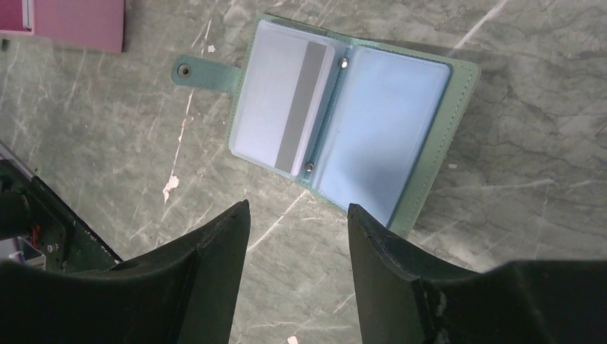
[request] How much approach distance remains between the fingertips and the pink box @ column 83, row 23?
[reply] 0.185 m
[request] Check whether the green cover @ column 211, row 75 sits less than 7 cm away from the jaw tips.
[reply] No
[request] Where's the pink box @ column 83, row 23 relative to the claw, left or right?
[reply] Left
